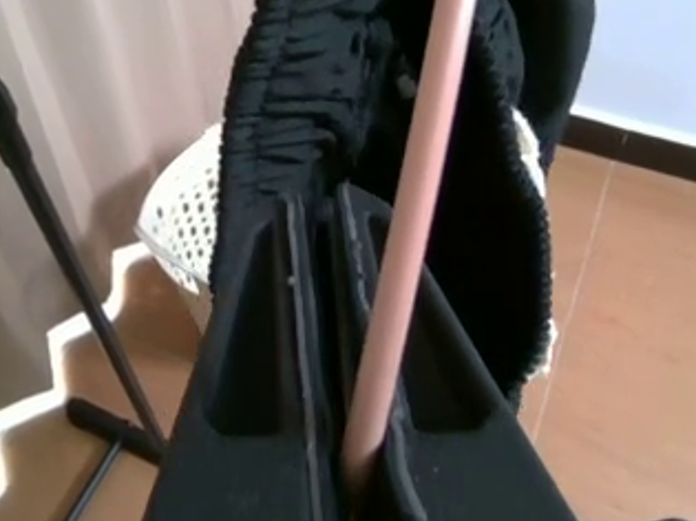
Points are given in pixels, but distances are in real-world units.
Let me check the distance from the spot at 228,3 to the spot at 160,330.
About 2 ft
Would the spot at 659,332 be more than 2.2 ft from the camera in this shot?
Yes
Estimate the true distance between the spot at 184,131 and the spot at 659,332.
About 3 ft
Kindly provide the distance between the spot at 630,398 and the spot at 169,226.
About 3 ft
